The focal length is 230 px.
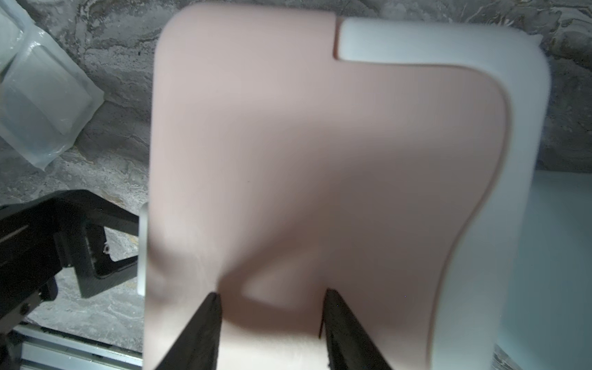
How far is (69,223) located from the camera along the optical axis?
0.13 m

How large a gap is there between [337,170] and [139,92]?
22.8 cm

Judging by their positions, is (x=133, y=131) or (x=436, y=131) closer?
(x=436, y=131)

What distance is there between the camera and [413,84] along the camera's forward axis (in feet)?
0.28

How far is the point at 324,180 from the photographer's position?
0.303 ft

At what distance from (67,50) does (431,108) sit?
316mm

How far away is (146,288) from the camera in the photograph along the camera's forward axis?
0.10 meters

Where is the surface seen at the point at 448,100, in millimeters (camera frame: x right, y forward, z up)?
(54, 87, 29)

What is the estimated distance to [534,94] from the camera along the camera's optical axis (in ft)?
0.29

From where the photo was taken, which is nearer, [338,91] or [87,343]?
[338,91]

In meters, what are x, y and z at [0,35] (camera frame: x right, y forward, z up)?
(-0.292, 0.196, 0.138)

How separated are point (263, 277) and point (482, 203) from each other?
89mm

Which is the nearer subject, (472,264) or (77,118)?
(472,264)

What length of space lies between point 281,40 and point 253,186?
51mm

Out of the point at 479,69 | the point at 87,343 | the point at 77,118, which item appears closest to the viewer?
the point at 479,69

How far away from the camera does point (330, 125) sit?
8.8 centimetres

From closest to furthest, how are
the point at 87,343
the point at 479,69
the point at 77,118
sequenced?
the point at 479,69, the point at 77,118, the point at 87,343

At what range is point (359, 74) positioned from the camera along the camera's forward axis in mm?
85

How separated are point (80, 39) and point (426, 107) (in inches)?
12.04

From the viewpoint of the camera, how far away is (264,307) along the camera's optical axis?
10.0 centimetres

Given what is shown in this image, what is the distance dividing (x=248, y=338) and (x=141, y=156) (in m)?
0.21

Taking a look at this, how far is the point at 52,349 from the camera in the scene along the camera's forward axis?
25.3cm

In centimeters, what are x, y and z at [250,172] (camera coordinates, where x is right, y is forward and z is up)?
(-1.8, 9.0, 0.5)
